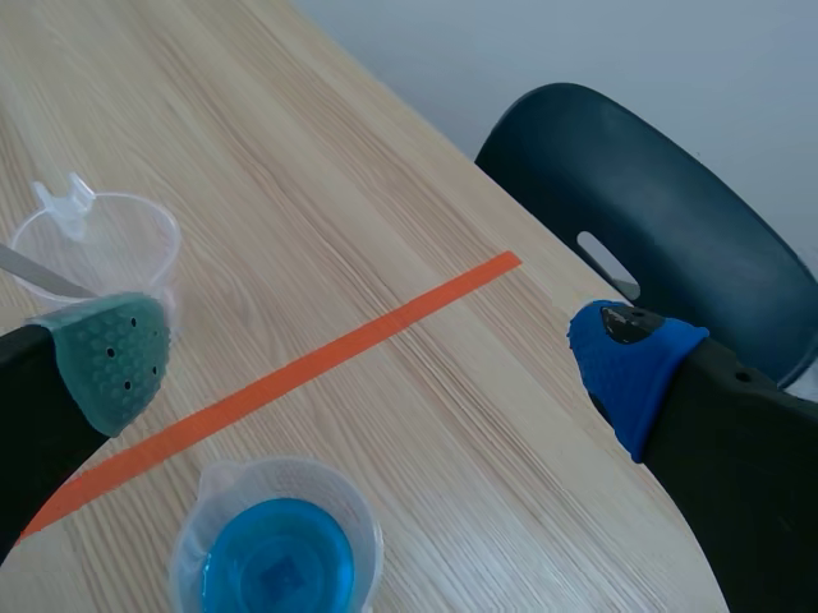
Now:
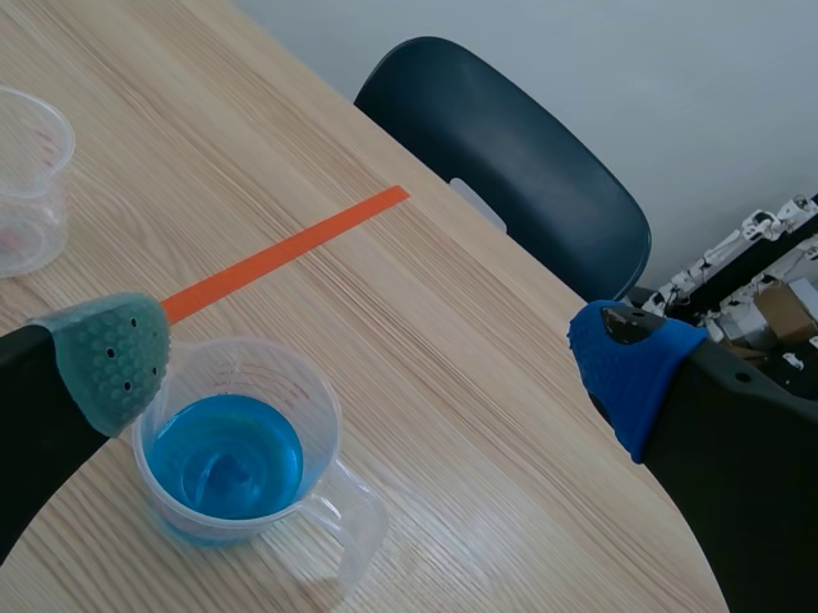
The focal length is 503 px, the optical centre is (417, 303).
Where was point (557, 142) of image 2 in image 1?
[708, 192]
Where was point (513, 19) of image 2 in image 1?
[674, 38]
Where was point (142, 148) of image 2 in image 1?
[260, 226]
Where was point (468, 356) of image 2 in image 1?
[569, 457]
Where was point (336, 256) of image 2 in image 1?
[431, 333]
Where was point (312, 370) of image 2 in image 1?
[358, 495]
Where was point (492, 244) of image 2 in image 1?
hidden
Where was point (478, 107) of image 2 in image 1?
[612, 155]
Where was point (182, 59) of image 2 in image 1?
[308, 132]
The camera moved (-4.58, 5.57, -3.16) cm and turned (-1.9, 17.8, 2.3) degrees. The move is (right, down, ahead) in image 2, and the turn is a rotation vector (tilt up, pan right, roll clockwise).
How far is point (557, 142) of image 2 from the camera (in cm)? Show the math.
Match in image 1: (708, 192)
Lens distortion: small
With the camera's turn undone = (708, 192) rotated by (1.9, -17.8, -2.3) degrees = (523, 181)
Shift in y = 181 - 142 = 39 px
Pixels from centre = 181 - 303 = -122 px
Depth = (focal length × move down - pixels from centre × move ahead) / shift = (503 × 5.57 - (-122) × (-3.16)) / 39 = (2801.71 - 385.52) / 39 = 2416.19 / 39 = 62.0 cm
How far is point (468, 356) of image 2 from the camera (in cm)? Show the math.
Match in image 1: (569, 457)
Lens distortion: small
With the camera's turn undone = (569, 457) rotated by (1.9, -17.8, -2.3) degrees = (413, 430)
Shift in y = 430 - 356 = 74 px
Pixels from centre = 430 - 303 = 127 px
Depth = (focal length × move down - pixels from centre × move ahead) / shift = (503 × 5.57 - 127 × (-3.16)) / 74 = (2801.71 - (-401.32)) / 74 = 3203.03 / 74 = 43.3 cm
